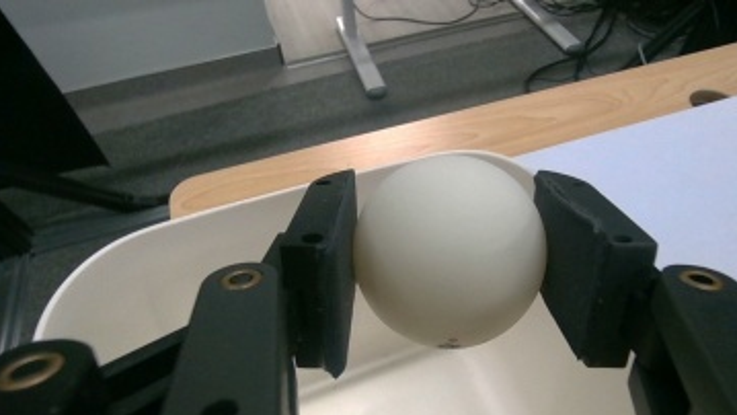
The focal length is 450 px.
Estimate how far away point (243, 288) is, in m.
0.074
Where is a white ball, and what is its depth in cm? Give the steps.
Location: (448, 241)
Edges: (356, 250), (545, 250)
Size in pixels = 545 - 356 = 189 px
Physical size ≈ 4.4 cm
Distance = focal length × physical size / size in pixels = 450 × 4.4 / 189 = 10.5 cm
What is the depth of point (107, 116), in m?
1.528
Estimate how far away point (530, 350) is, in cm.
23.3
